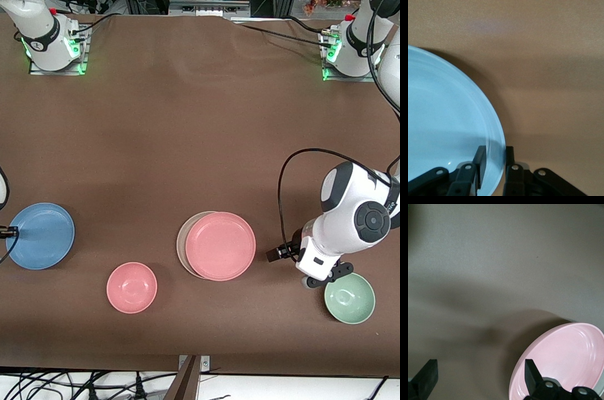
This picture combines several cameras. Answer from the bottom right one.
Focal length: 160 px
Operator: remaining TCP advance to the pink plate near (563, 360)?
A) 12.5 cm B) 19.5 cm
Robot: A
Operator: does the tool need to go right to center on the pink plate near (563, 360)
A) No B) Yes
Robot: B
